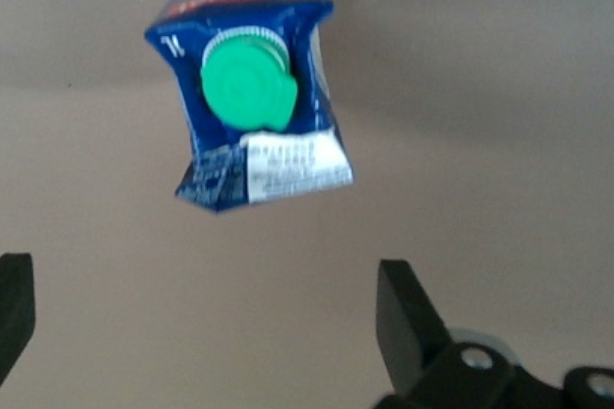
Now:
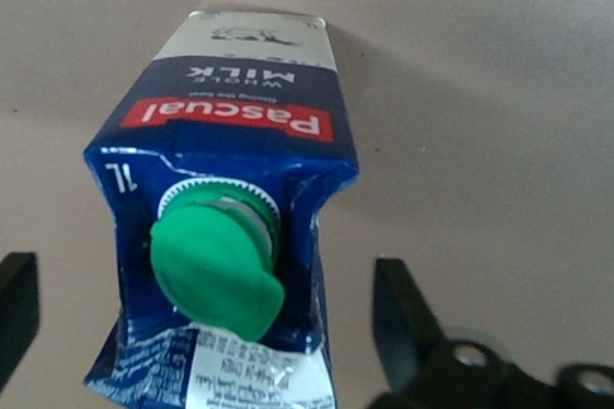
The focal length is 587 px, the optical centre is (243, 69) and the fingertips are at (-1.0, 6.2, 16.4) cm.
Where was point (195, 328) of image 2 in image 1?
[245, 145]
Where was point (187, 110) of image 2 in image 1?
[209, 0]
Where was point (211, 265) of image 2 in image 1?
[246, 83]
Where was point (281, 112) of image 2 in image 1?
out of view
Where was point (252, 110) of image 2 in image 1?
out of view
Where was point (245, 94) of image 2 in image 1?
out of view
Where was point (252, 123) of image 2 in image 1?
out of view
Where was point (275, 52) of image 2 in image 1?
out of view
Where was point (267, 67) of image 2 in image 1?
out of view
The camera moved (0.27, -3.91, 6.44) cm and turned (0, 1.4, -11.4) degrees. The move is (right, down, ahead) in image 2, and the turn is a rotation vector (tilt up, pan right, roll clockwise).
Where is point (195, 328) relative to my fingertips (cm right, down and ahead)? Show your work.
In image 1: (245, 145)
Lens distortion: small
Corrected for the turn = (245, 145) rotated by (0, -1.4, 11.4) degrees = (216, 143)
Shift in y = 143 - 328 = -185 px
Pixels from centre = 143 - 69 = 74 px
Depth = (focal length * move down - pixels from centre * move ahead) / shift = (587 * (-3.91) - 74 * 6.44) / (-185) = (-2295.17 - 476.56) / (-185) = -2771.73 / (-185) = 15.0 cm
Right of the camera = (x - centre x) * depth / focal length = (195 - 243) * 15.0 / 587 = -1.2 cm
Down from the camera = (y - centre y) * depth / focal length = (328 - 69) * 15.0 / 587 = 6.6 cm
From the fingertips = (right, down, depth) - fingertips = (-1.2, 6.6, 15.0) - (-1.0, 6.2, 16.4) = (-0.2, 0.4, -1.4) cm
If I closed now, would that point be between the fingertips? yes
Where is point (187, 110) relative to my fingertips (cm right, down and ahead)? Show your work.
In image 1: (209, 0)
Lens distortion: small
Corrected for the turn = (209, 0) rotated by (0, -1.4, 11.4) degrees = (209, -7)
Shift in y = -7 - 110 = -117 px
Pixels from centre = -7 - 69 = -76 px
Depth = (focal length * move down - pixels from centre * move ahead) / shift = (587 * (-3.91) - (-76) * 6.44) / (-117) = (-2295.17 - (-489.44)) / (-117) = -1805.73 / (-117) = 15.4 cm
Right of the camera = (x - centre x) * depth / focal length = (187 - 243) * 15.4 / 587 = -1.5 cm
Down from the camera = (y - centre y) * depth / focal length = (110 - 69) * 15.4 / 587 = 1.1 cm
From the fingertips = (right, down, depth) - fingertips = (-1.5, 1.1, 15.4) - (-1.0, 6.2, 16.4) = (-0.5, -5.1, -1.0) cm
If I closed now, would that point be between the fingertips? no
